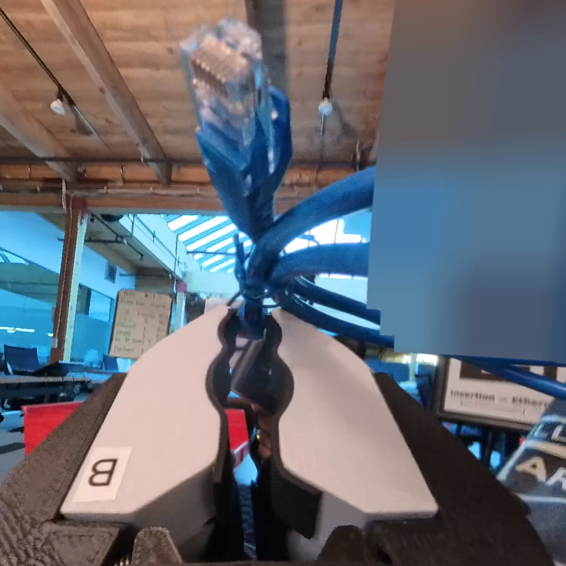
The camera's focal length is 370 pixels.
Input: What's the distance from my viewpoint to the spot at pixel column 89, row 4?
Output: Looks like 294.5cm.
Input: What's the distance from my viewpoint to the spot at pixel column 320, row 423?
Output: Looks like 7.7cm.
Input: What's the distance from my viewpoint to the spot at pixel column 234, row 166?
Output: Looks like 8.9cm.
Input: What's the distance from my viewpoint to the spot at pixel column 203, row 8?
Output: Looks like 296.3cm.
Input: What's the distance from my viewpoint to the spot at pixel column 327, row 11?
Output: Looks like 295.9cm.
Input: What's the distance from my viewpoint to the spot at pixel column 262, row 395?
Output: Looks like 32.4cm.
